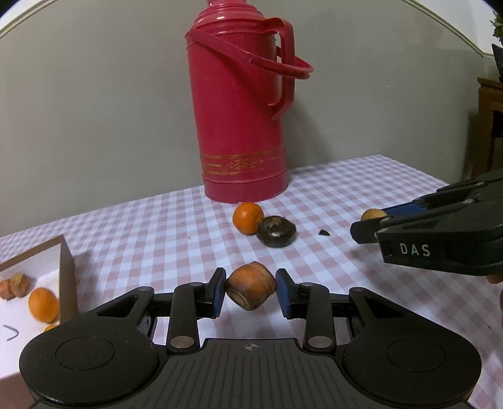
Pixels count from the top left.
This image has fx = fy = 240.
left or right: which way does the white box at (53, 266) go to reach the dark round fruit at (276, 232)?
1) left
2) right
=> 2)
To be horizontally centred in the wrist-camera photo, does the pink-and-white checked cloth at (163, 242) need to move right or left?
1) right
2) left
=> 1)
Is the dark round fruit at (276, 232) too wide for the jaws at an opening of 3.5 inches?
1) No
2) Yes
=> 1)
